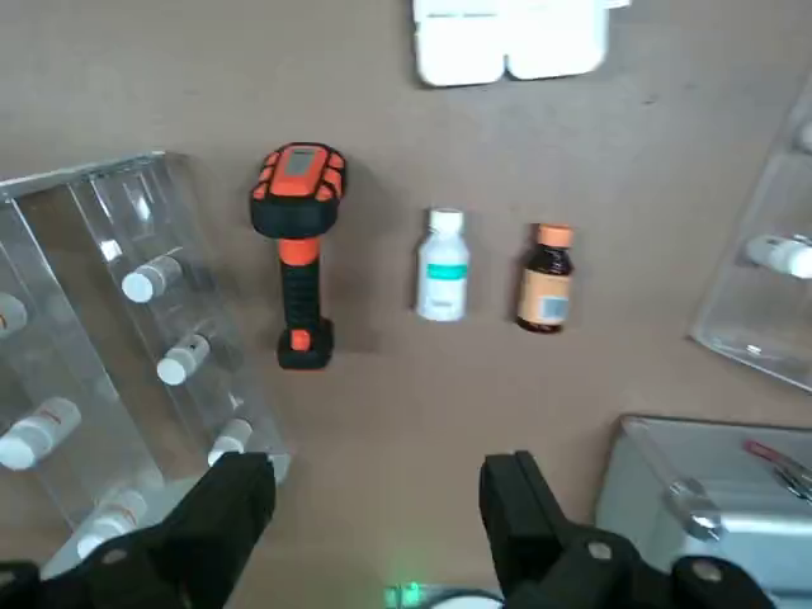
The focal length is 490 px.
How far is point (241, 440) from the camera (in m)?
0.518
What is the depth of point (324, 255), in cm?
48.0
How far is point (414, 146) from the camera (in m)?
0.443
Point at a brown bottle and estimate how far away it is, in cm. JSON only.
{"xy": [544, 277], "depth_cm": 44.8}
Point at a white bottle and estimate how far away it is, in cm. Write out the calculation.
Location: (440, 264)
Opposite edges: (441, 321), (444, 210)
Size in the image = √((444 − 441)² + (321 − 210)²) = 111 px
Real size ≈ 10.1 cm
Distance = focal length × real size / size in the image = 490 × 10.1 / 111 = 44.6 cm
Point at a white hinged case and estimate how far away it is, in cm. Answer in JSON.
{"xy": [511, 37], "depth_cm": 40.0}
